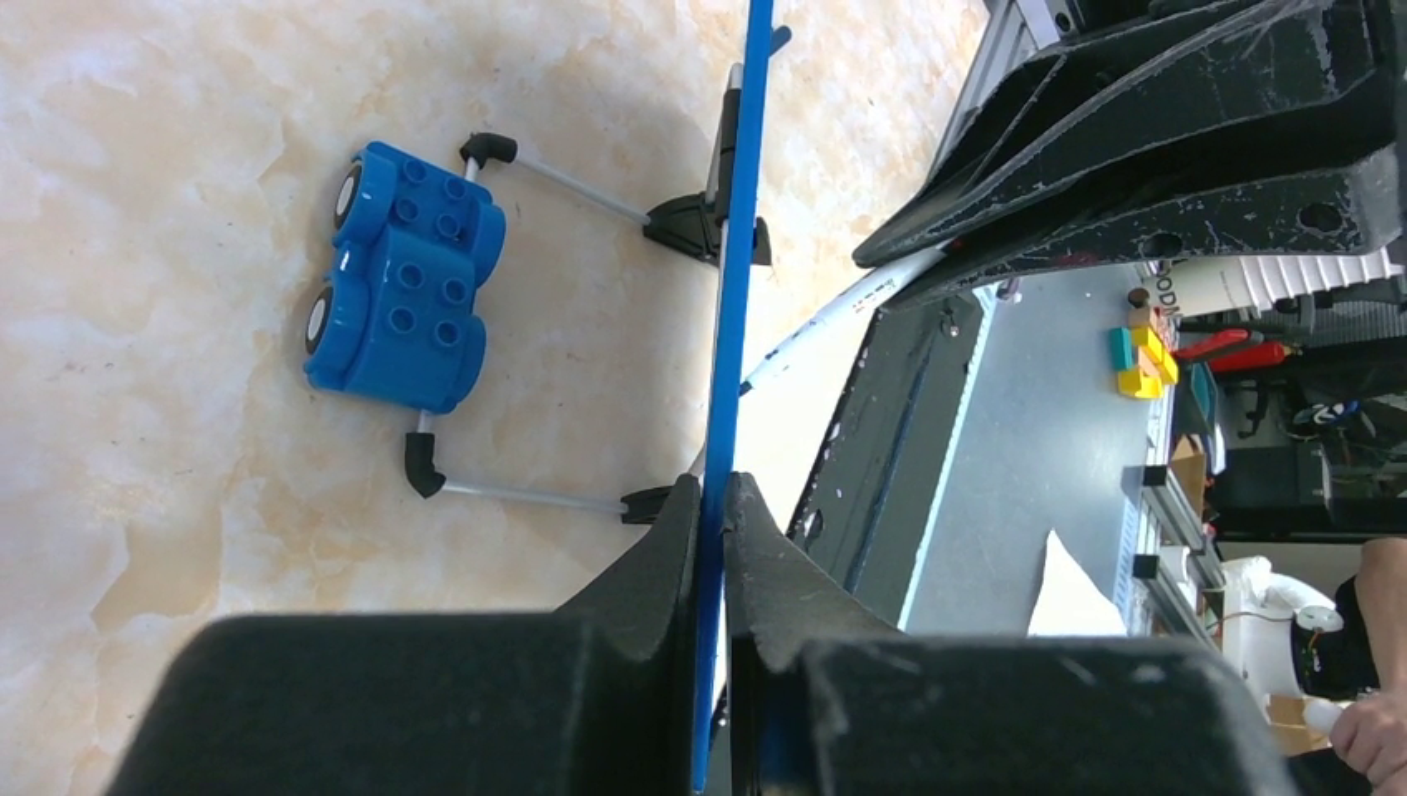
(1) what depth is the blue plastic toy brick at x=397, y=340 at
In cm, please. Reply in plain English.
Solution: From the lens, the blue plastic toy brick at x=397, y=340 is about 23.9 cm away.
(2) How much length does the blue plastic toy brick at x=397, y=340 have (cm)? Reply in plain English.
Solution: The longest side of the blue plastic toy brick at x=397, y=340 is approximately 9.0 cm.
